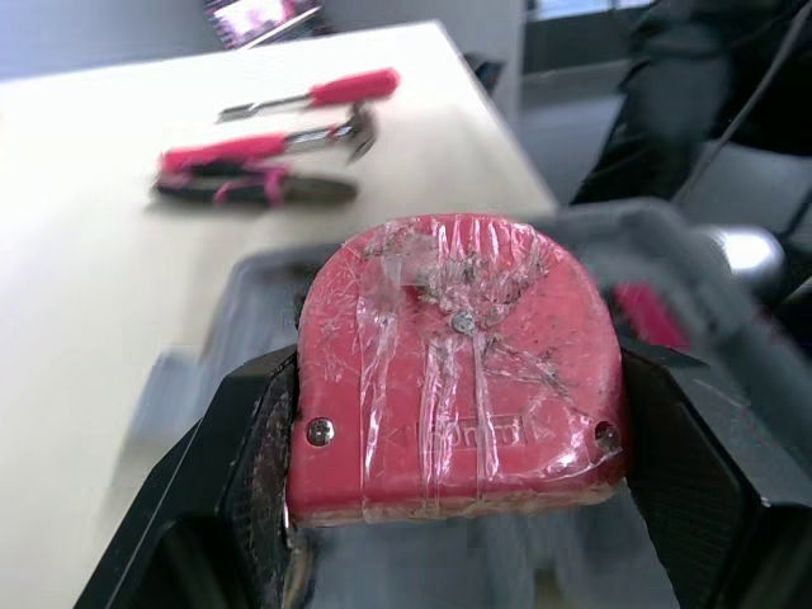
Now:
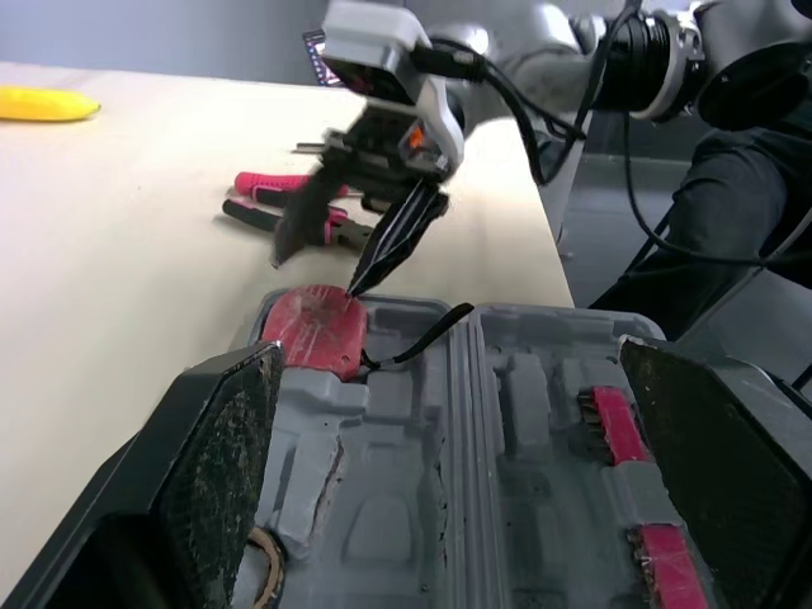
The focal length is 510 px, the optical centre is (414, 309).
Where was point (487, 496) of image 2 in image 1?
hidden
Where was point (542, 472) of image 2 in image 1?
hidden
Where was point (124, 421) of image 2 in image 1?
[94, 445]
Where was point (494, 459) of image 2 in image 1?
hidden
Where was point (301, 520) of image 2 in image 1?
hidden
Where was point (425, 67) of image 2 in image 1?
out of view
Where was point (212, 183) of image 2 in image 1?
[135, 173]
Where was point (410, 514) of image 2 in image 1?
hidden
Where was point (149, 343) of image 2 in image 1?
[103, 354]
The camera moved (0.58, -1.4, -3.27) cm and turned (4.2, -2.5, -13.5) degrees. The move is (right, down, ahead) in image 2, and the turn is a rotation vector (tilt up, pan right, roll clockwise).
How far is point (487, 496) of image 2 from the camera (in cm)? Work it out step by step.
In image 1: hidden, so can't triangulate
Depth: about 21.3 cm
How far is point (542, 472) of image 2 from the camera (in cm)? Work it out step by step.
In image 1: hidden, so can't triangulate
Depth: about 23.5 cm
